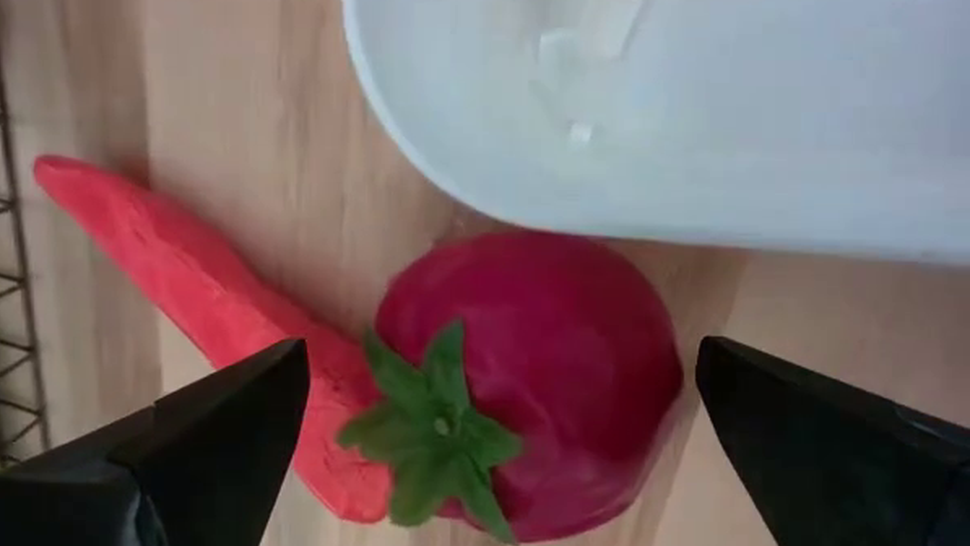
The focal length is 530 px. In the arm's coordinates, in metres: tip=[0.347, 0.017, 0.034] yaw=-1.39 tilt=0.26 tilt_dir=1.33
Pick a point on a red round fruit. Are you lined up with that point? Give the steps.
Red round fruit: at (523, 405)
Going straight down, the gripper lands at: (503, 365)
Error right in the image ~ 0.006 m
Error up in the image ~ 0.002 m
Image right, in the arm's axes = (cos(yaw), sin(yaw)) = (cos(-1.39), sin(-1.39)) = (0.180, -0.984)
Image up, in the arm's axes = (-sin(yaw), cos(yaw)) = (0.984, 0.180)
Move = error right * image right + error up * image up = 0.006 * (0.180, -0.984) + 0.002 * (0.984, 0.180) = (0.003, -0.006) m
New position = tip + move = (0.347, 0.017) + (0.003, -0.006) = (0.350, 0.011) m
Length of the move = sqrt(0.003**2 + (-0.006)**2) = 0.007 m
Lined up (within 0.02 m)? 0.007 < 0.02, so yes
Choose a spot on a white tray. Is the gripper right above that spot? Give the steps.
White tray: at (662, 106)
Going straight down, the gripper lands at: (503, 365)
Error right in the image ~ 0.031 m
Error up in the image ~ 0.053 m
Image right, in the arm's axes = (cos(yaw), sin(yaw)) = (cos(-1.39), sin(-1.39)) = (0.180, -0.984)
Image up, in the arm's axes = (-sin(yaw), cos(yaw)) = (0.984, 0.180)
Move = error right * image right + error up * image up = 0.031 * (0.180, -0.984) + 0.053 * (0.984, 0.180) = (0.058, -0.021) m
New position = tip + move = (0.347, 0.017) + (0.058, -0.021) = (0.405, -0.004) m
Length of the move = sqrt(0.058**2 + (-0.021)**2) = 0.062 m
Lined up (within 0.02 m)? 0.062 >= 0.02, so no
